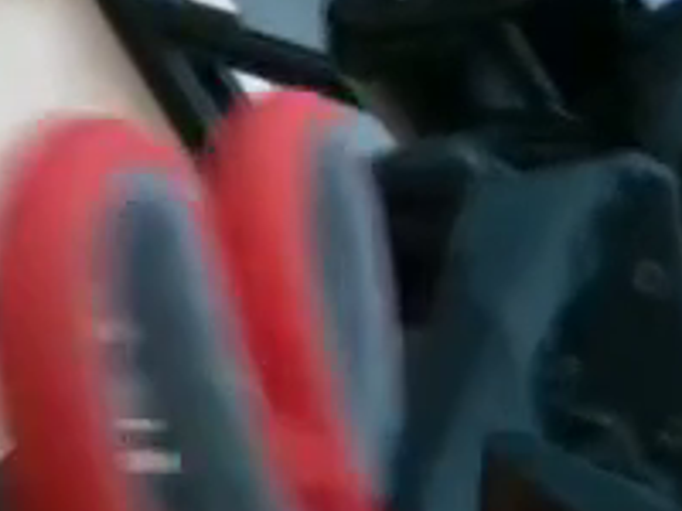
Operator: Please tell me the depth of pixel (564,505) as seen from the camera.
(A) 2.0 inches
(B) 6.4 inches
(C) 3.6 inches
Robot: C
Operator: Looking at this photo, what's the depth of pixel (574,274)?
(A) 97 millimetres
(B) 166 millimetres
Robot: B
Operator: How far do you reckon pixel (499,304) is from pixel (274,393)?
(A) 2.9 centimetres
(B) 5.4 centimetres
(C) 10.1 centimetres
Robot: B
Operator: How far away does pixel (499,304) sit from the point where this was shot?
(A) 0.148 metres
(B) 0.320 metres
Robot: A
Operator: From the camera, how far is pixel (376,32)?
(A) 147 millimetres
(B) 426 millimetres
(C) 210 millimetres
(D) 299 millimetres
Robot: D
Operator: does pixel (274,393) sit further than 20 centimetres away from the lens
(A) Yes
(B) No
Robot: B
